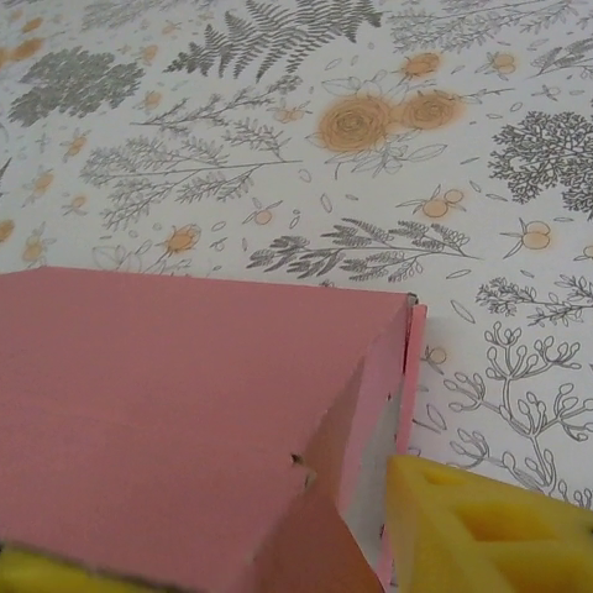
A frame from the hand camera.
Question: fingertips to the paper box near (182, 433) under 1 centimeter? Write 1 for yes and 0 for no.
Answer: 0

